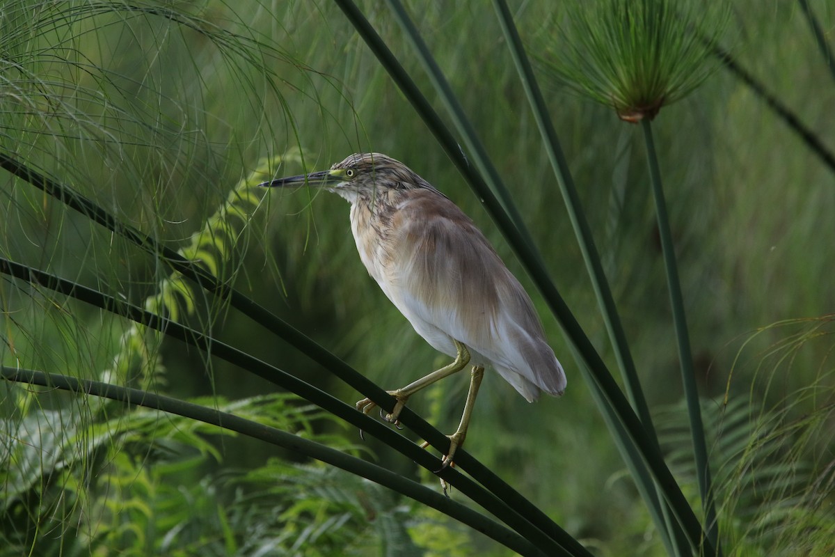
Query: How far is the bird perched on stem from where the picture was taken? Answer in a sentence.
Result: The depth is 1.098m.
